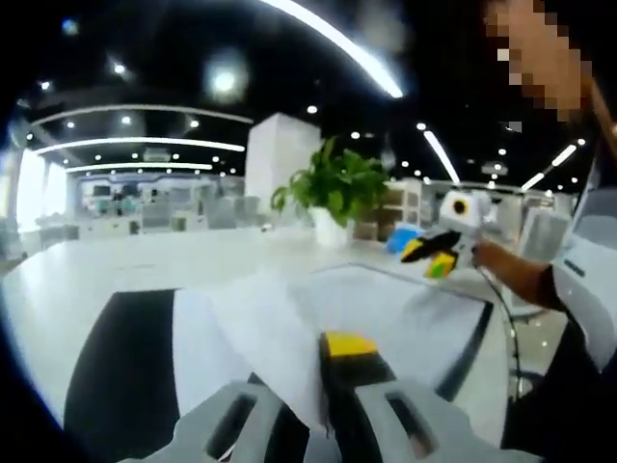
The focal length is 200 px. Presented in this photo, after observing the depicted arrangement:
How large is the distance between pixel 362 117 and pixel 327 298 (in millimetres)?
3957

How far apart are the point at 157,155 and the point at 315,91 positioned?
4189 mm

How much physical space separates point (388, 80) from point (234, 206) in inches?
92.58

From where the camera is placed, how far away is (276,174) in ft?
10.222

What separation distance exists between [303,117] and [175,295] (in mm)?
4041

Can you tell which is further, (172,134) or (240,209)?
(172,134)

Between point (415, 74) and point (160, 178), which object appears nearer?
point (415, 74)

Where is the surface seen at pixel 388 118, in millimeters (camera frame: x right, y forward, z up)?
(1363, 3235, 2213)

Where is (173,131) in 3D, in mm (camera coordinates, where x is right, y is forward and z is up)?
(-3103, 3190, 2245)

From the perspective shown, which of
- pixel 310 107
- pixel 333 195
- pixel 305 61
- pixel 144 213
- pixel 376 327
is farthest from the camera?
pixel 310 107

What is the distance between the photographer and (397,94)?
2.049 meters

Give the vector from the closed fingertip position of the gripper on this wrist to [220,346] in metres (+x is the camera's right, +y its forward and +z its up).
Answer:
(-0.088, 0.032, -0.054)

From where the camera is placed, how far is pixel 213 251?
534 millimetres

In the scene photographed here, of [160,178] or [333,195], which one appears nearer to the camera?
[333,195]

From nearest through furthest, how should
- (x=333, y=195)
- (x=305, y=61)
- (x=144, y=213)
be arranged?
(x=333, y=195), (x=144, y=213), (x=305, y=61)

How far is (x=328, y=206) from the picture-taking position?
61.0 centimetres

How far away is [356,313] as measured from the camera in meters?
0.245

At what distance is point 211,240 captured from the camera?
0.687 metres

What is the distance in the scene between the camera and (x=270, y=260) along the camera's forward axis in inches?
18.81

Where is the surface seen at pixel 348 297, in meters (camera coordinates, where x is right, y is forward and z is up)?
(0.048, 0.294, -0.092)

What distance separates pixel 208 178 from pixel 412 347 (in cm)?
598.0

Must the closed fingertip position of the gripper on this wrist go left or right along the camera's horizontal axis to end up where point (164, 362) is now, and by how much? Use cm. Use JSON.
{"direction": "left", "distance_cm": 12.9}

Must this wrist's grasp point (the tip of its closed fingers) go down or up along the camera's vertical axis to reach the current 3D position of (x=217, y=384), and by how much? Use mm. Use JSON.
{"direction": "down", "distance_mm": 61}

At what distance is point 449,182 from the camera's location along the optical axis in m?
4.236

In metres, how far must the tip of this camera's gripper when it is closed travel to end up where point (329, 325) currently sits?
0.105

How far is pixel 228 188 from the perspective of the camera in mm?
5314

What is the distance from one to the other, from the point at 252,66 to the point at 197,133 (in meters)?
2.365
